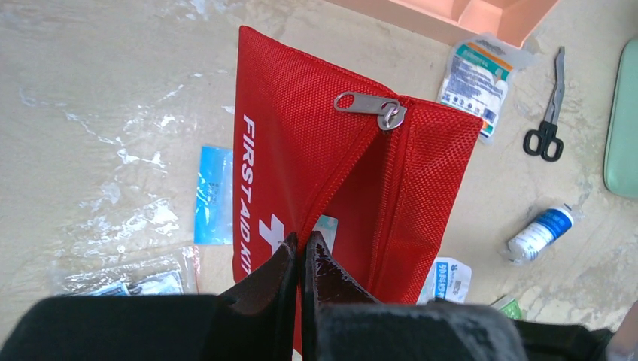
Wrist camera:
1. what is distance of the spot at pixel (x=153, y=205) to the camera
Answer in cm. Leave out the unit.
30.4
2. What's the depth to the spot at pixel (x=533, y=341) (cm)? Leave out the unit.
21.8
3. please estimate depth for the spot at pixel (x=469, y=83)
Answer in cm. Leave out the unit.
36.8
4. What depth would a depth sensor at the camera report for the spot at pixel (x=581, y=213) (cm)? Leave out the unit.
45.3
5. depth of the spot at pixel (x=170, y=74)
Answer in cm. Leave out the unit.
29.6
